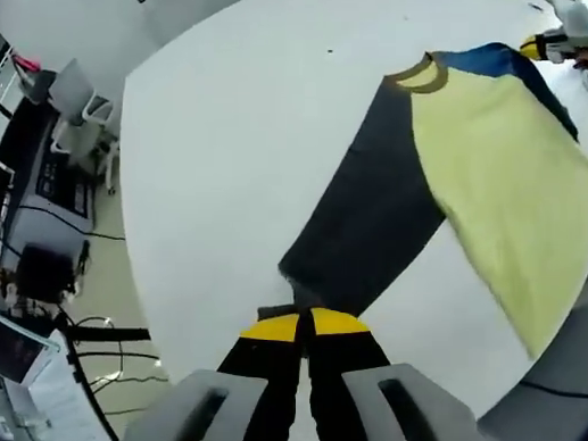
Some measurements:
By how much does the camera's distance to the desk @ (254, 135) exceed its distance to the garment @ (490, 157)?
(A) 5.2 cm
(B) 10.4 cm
(B)
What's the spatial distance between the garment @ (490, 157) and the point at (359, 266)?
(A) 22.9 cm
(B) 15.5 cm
(A)
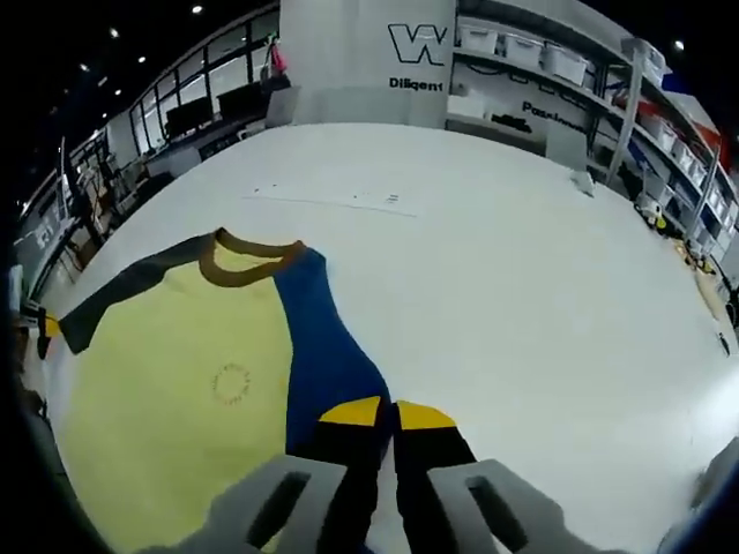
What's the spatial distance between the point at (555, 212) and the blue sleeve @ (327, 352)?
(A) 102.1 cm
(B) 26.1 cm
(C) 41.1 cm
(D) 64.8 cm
(C)
